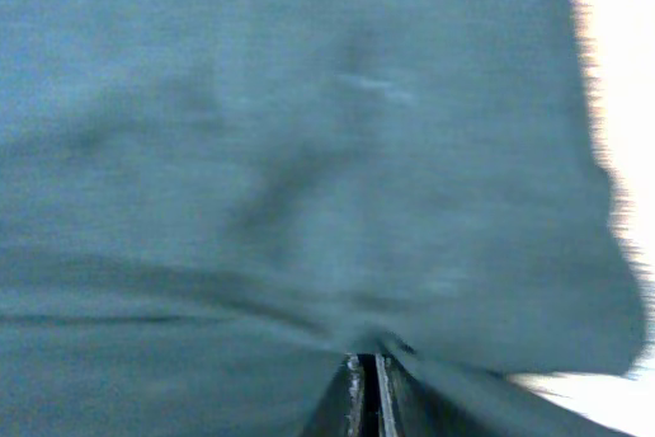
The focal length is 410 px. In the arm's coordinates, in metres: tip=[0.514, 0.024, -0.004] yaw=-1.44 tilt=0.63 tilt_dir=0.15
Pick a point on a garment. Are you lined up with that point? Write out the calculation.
Garment: pixel (296, 184)
Spot straight below the gripper: (380, 370)
Offset right in the picture: about -0.023 m
Offset up in the picture: about 0.046 m
Picture right, in the arm's axes = (cos(yaw), sin(yaw)) = (cos(-1.44), sin(-1.44)) = (0.130, -0.991)
Picture up, in the arm's axes = (-sin(yaw), cos(yaw)) = (0.991, 0.130)
Move = offset right * picture right + offset up * picture up = -0.023 * (0.130, -0.991) + 0.046 * (0.991, 0.130) = (0.043, 0.029) m
Goal = tip + move = (0.514, 0.024) + (0.043, 0.029) = (0.557, 0.053) m
Distance to move = sqrt(0.043^2 + 0.029^2) = 0.052 m
Lined up (within 0.02 m)? 0.052 >= 0.02, so no
